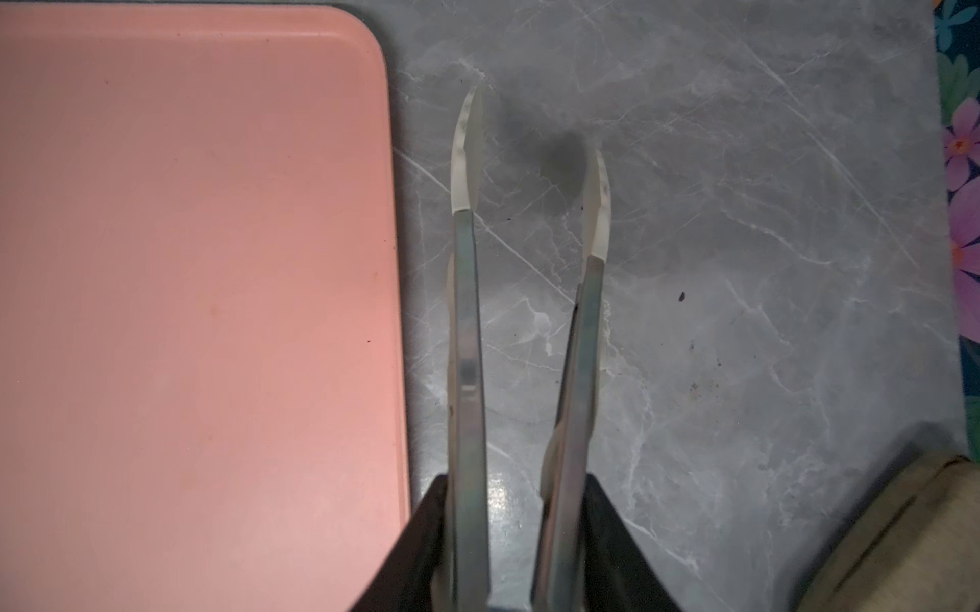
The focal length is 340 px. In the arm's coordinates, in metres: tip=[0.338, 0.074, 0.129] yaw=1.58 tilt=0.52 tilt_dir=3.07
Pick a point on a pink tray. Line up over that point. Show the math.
Pink tray: pixel (205, 477)
Where the gripper would land: (499, 393)
Error right in the picture: about -0.165 m
Error up in the picture: about -0.039 m
Picture right, in the arm's axes = (cos(yaw), sin(yaw)) = (cos(1.58), sin(1.58)) = (-0.009, 1.000)
Picture up, in the arm's axes = (-sin(yaw), cos(yaw)) = (-1.000, -0.009)
Move = error right * picture right + error up * picture up = -0.165 * (-0.009, 1.000) + (-0.039) * (-1.000, -0.009) = (0.040, -0.165) m
New position = tip + move = (0.338, 0.074) + (0.040, -0.165) = (0.378, -0.091) m
Distance to move = sqrt(0.040^2 + (-0.165)^2) = 0.170 m
Lined up to begin with (within 0.02 m)? 0.170 >= 0.02, so no
